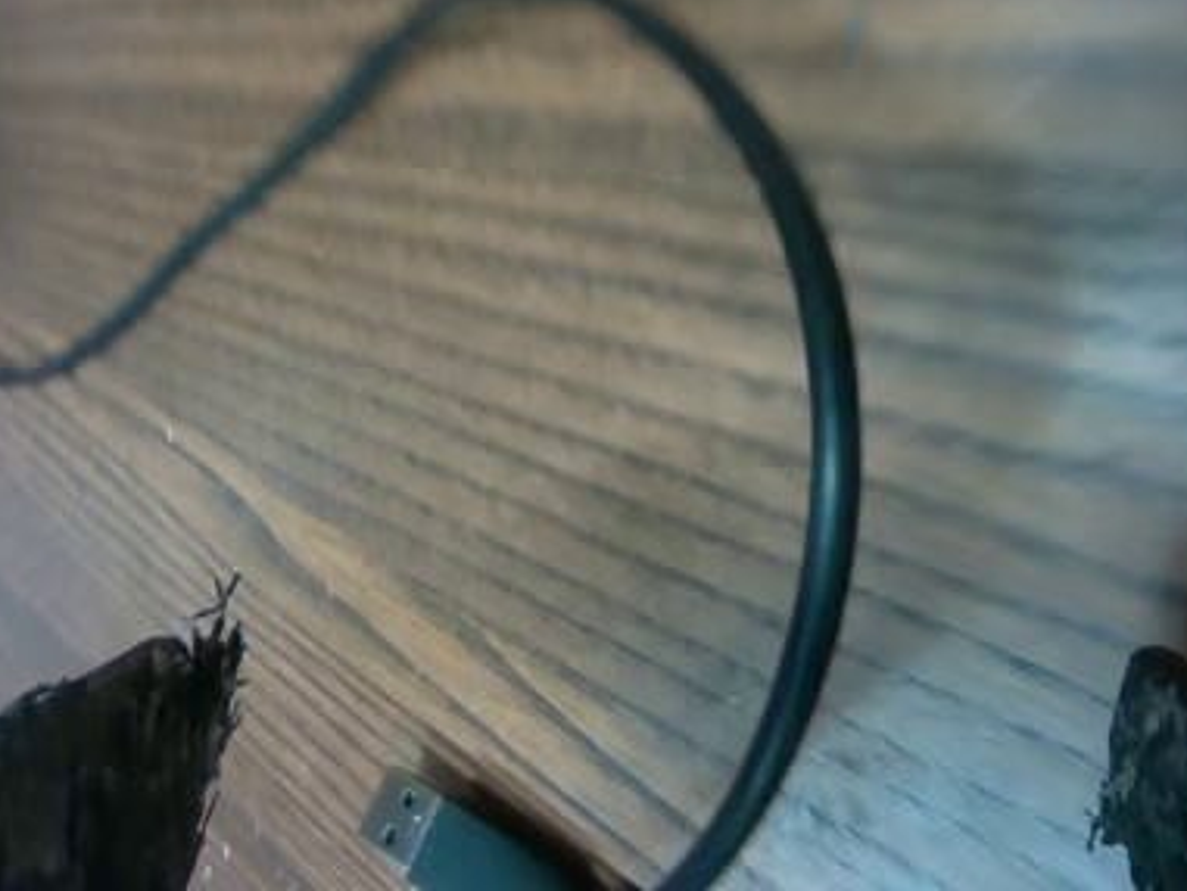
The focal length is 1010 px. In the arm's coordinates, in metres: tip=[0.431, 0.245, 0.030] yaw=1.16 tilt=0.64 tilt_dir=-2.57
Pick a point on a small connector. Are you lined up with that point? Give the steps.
Small connector: at (431, 824)
Where the gripper would land if lowered vertically: (835, 581)
Gap right in the image ≈ -0.065 m
Gap up in the image ≈ -0.050 m
Image right, in the arm's axes = (cos(yaw), sin(yaw)) = (cos(1.16), sin(1.16)) = (0.399, 0.917)
Image up, in the arm's axes = (-sin(yaw), cos(yaw)) = (-0.917, 0.399)
Move = gap right · image right + gap up · image up = -0.065 · (0.399, 0.917) + (-0.050) · (-0.917, 0.399) = (0.020, -0.080) m
New position = tip + move = (0.431, 0.245) + (0.020, -0.080) = (0.451, 0.165) m
Length of the move = √(0.020² + (-0.080)²) = 0.082 m
Lined up (within 0.02 m)? 0.082 ≥ 0.02, so no
